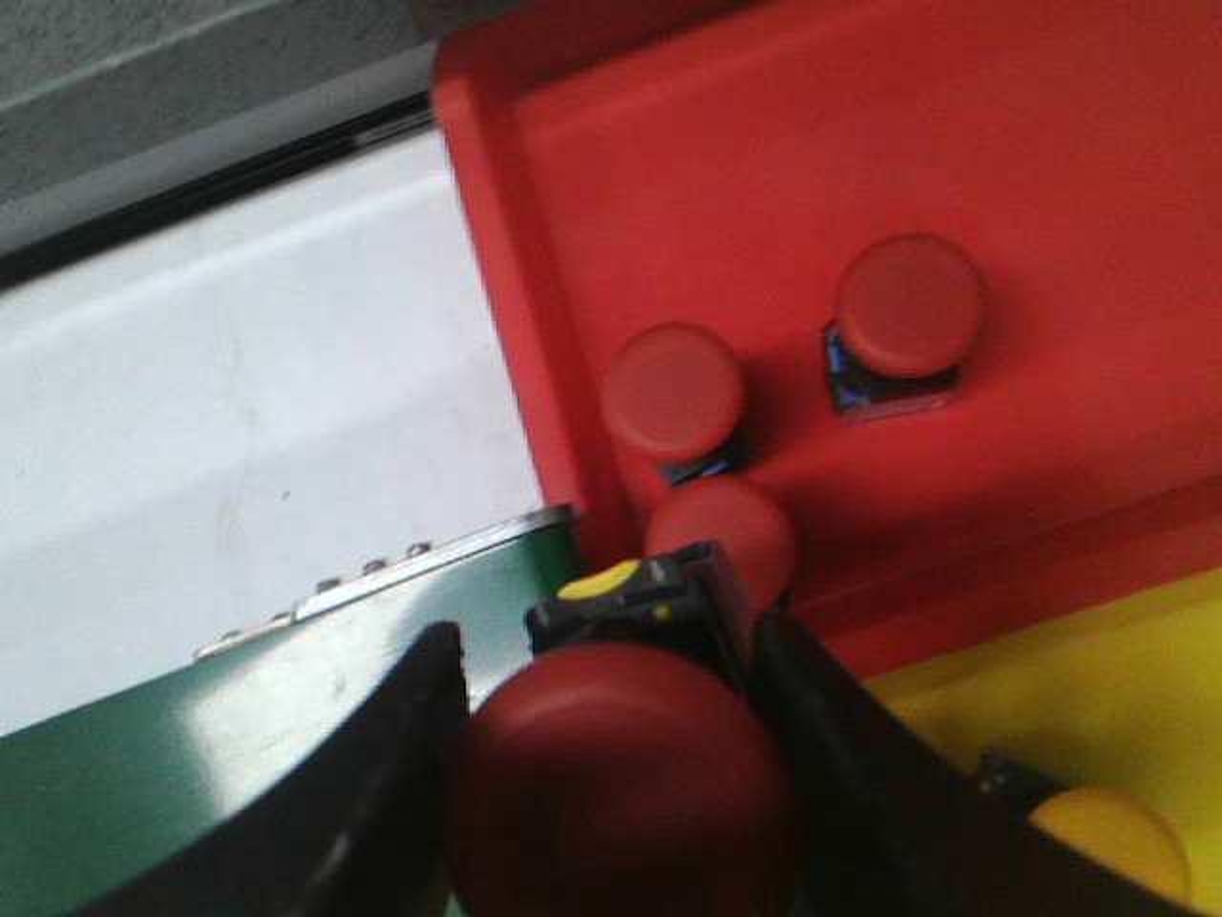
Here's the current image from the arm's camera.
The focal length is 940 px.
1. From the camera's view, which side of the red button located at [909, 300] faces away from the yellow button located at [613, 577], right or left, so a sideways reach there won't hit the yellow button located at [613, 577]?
right
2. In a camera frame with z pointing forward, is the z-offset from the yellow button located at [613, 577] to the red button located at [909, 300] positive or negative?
positive
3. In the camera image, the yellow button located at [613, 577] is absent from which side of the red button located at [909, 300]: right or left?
right
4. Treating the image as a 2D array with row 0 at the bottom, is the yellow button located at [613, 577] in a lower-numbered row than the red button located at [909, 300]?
yes
